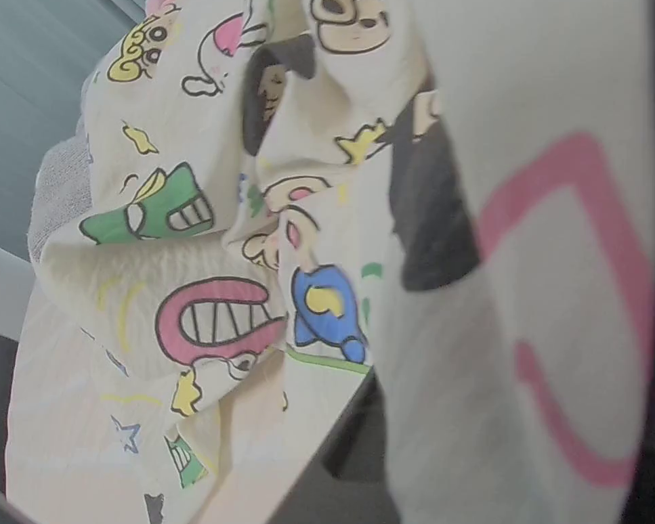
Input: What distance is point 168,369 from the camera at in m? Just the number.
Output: 0.133
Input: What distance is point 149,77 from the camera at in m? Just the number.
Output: 0.139
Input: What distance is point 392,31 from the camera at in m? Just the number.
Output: 0.078
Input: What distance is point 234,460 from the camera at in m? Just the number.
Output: 0.161
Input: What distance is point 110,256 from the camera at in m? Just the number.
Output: 0.117
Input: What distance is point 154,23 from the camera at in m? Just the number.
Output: 0.147
